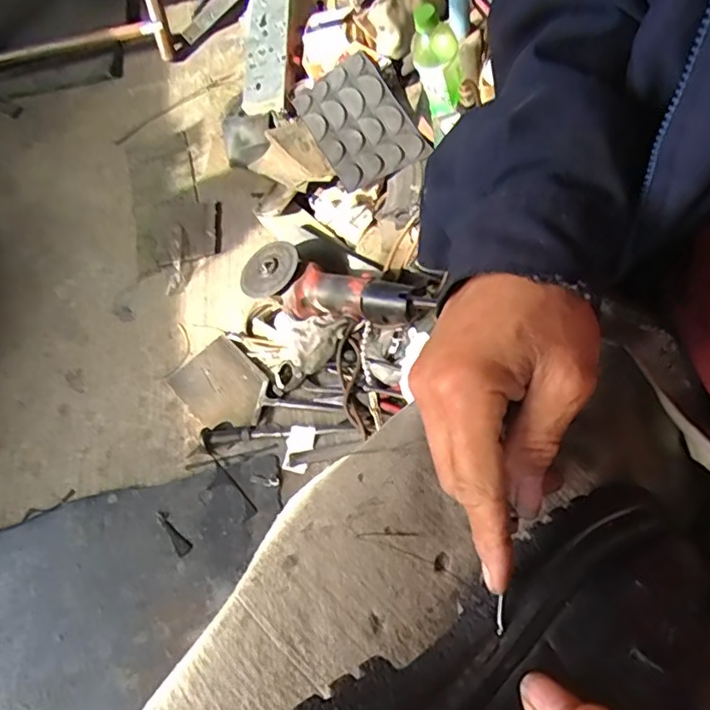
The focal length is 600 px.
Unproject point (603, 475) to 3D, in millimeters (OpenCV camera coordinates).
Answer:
(130, 63, 311)

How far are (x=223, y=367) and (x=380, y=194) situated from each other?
32.4cm

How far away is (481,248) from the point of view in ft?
0.876

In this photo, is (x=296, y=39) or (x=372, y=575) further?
(x=296, y=39)

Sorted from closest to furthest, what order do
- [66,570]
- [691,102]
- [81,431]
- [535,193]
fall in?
[691,102] → [535,193] → [66,570] → [81,431]

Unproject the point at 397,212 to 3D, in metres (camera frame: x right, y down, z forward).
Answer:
(0.057, -0.189, 0.792)

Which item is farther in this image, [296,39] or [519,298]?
[296,39]

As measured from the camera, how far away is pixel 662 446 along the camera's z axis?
32.5 centimetres

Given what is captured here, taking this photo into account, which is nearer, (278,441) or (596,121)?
(596,121)

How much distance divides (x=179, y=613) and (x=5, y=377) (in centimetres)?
41.8

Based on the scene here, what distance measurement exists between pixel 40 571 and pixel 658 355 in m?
0.733

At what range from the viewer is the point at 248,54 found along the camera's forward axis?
0.873 m

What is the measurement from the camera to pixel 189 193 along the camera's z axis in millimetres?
908

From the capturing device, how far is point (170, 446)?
31.46 inches

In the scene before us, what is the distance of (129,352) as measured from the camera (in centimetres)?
85.8

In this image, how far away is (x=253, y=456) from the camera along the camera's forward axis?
78.1 cm

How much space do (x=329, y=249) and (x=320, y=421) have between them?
0.241 meters

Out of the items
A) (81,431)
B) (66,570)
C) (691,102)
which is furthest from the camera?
(81,431)

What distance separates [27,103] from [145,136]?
6.18 inches

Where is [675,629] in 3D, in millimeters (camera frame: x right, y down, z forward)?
(133, 114, 248)

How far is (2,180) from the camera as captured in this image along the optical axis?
87.5 cm

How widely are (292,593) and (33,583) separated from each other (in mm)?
585

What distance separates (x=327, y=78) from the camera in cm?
84.8
